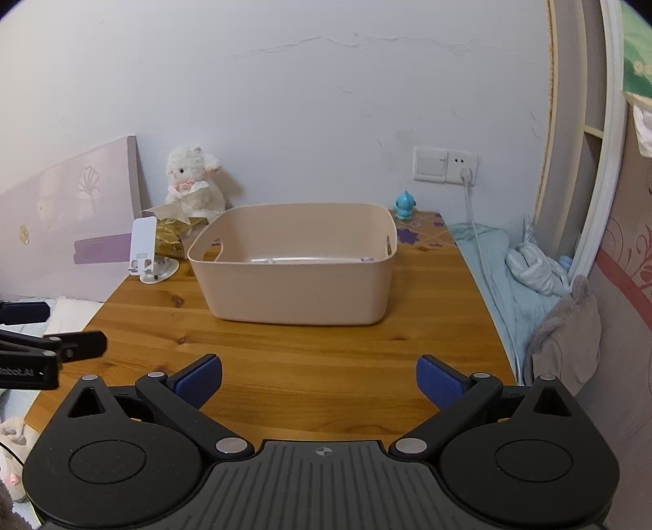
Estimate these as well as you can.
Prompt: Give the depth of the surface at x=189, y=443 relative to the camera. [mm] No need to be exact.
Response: Around 55 mm

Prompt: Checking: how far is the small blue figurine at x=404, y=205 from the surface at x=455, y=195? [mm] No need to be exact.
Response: Around 171 mm

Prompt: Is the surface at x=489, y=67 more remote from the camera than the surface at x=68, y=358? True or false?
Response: True

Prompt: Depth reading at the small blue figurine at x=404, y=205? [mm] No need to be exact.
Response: Around 714 mm

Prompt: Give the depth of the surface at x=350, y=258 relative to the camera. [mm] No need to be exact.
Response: Around 579 mm

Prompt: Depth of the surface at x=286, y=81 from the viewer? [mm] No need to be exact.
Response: Around 619 mm

